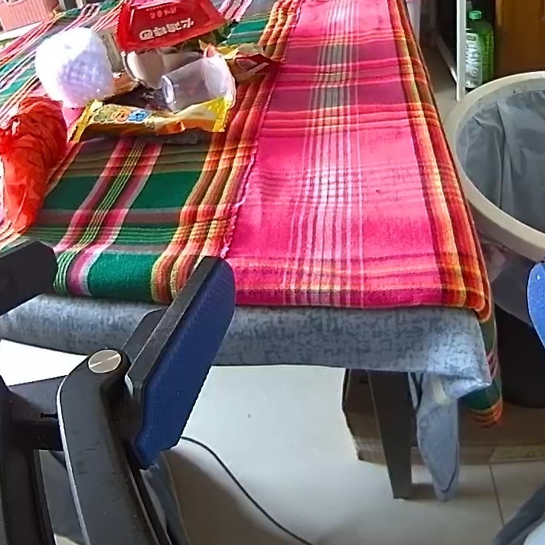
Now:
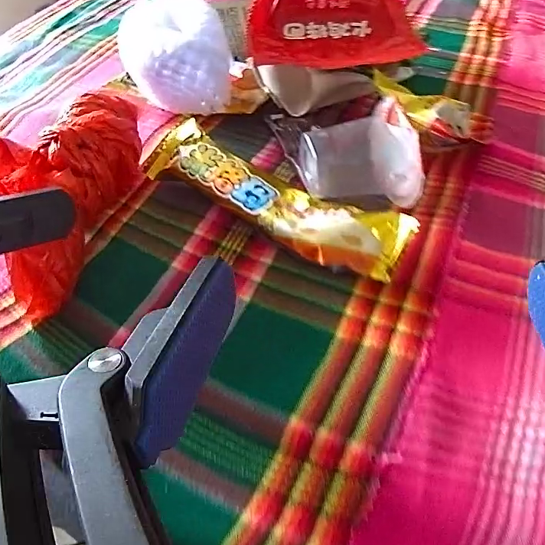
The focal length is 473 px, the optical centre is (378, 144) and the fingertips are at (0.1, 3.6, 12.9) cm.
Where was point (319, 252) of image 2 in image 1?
[181, 124]
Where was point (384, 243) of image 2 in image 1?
[216, 111]
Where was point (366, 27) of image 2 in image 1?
[190, 21]
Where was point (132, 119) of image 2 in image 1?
[58, 107]
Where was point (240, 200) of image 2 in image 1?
[133, 119]
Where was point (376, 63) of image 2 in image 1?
[198, 35]
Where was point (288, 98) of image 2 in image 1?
[151, 78]
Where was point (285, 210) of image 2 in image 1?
[159, 114]
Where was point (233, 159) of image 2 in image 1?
[124, 106]
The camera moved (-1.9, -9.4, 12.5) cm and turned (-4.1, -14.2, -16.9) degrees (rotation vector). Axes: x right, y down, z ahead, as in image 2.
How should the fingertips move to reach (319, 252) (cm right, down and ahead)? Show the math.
Same point in image 1: (181, 124)
Lens distortion: noticeable, but triangulation still works here
Without the rotation = (181, 124) rotated by (4.1, 14.2, 16.9) degrees = (323, 56)
Parallax in y = 56 - 252 = -196 px
Pixels from centre = 56 - 144 = -88 px
Depth = (focal length * move down - pixels from centre * move ahead) / parallax = (473 * (-9.4) - (-88) * 12.5) / (-196) = (-4446.2 - (-1100)) / (-196) = -3346.2 / (-196) = 17.1 cm
Right of the camera = (x - centre x) * depth / focal length = (319 - 378) * 17.1 / 473 = -2.1 cm
Down from the camera = (y - centre y) * depth / focal length = (252 - 144) * 17.1 / 473 = 3.9 cm
From the fingertips = (right, down, depth) - fingertips = (-2.1, 3.9, 17.1) - (0.1, 3.6, 12.9) = (-2.2, 0.3, 4.2) cm
If I closed now, would that point be between the fingertips? no
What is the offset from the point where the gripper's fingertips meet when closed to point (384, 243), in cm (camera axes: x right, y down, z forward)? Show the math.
Same point in image 1: (216, 111)
Lens distortion: small
Without the rotation = (216, 111) rotated by (4.1, 14.2, 16.9) degrees = (357, 52)
Parallax in y = 52 - 243 = -191 px
Pixels from centre = 52 - 144 = -92 px
Depth = (focal length * move down - pixels from centre * move ahead) / parallax = (473 * (-9.4) - (-92) * 12.5) / (-191) = (-4446.2 - (-1150)) / (-191) = -3296.2 / (-191) = 17.3 cm
Right of the camera = (x - centre x) * depth / focal length = (384 - 378) * 17.3 / 473 = 0.2 cm
Down from the camera = (y - centre y) * depth / focal length = (243 - 144) * 17.3 / 473 = 3.6 cm
From the fingertips = (right, down, depth) - fingertips = (0.2, 3.6, 17.3) - (0.1, 3.6, 12.9) = (0.1, 0.0, 4.4) cm
If I closed now, would that point be between the fingertips? no
